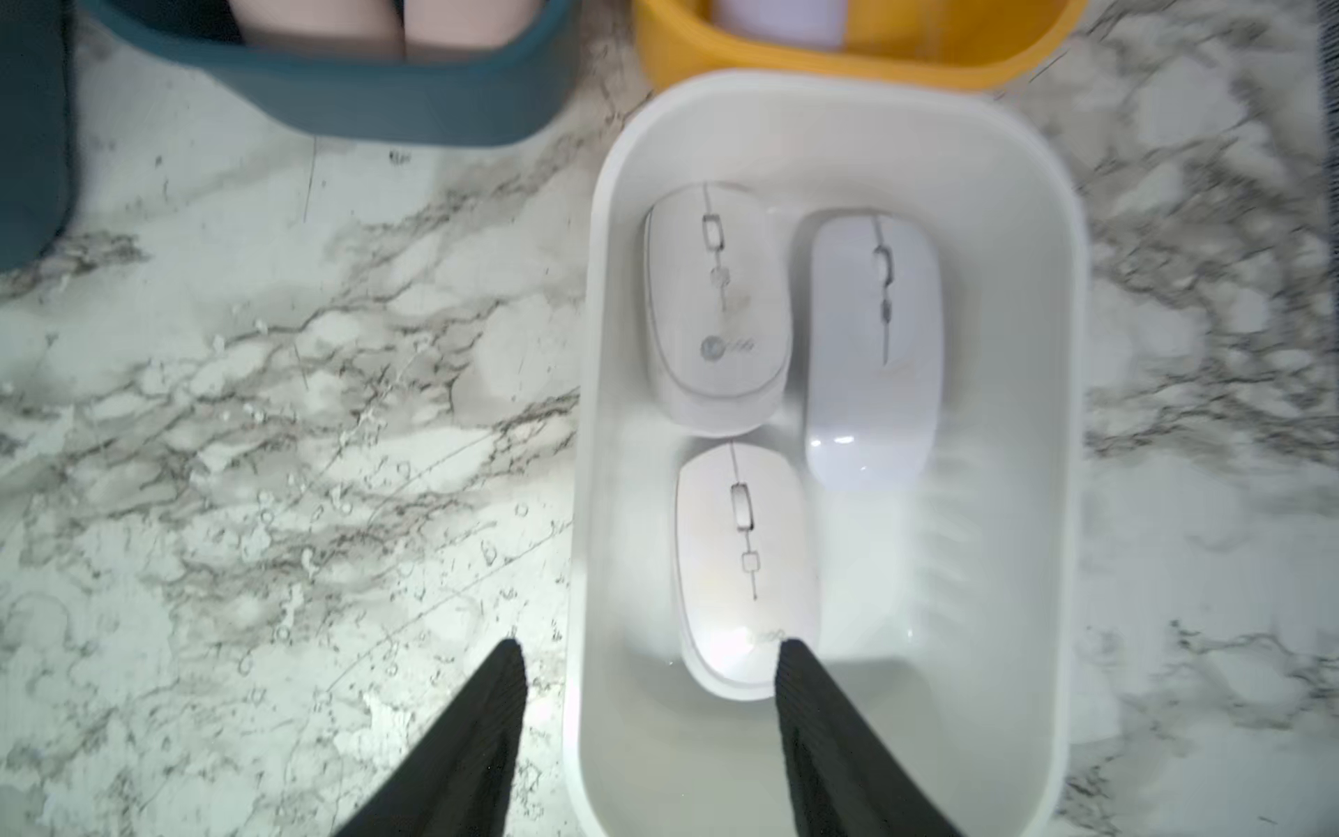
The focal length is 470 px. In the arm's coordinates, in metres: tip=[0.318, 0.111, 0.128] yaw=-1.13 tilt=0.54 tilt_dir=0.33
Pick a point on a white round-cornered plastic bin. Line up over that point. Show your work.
White round-cornered plastic bin: at (1015, 579)
Going straight down, the gripper lands at: (640, 549)
Gap right in the picture ≈ 0.144 m
Gap up in the picture ≈ -0.003 m
Picture right, in the arm's axes = (cos(yaw), sin(yaw)) = (cos(-1.13), sin(-1.13)) = (0.427, -0.904)
Picture up, in the arm's axes = (-sin(yaw), cos(yaw)) = (0.904, 0.427)
Move = gap right · picture right + gap up · picture up = 0.144 · (0.427, -0.904) + (-0.003) · (0.904, 0.427) = (0.059, -0.131) m
New position = tip + move = (0.318, 0.111) + (0.059, -0.131) = (0.377, -0.020) m
Distance to move = √(0.059² + (-0.131)²) = 0.144 m
Lined up before moving (within 0.02 m)? 0.144 ≥ 0.02, so no
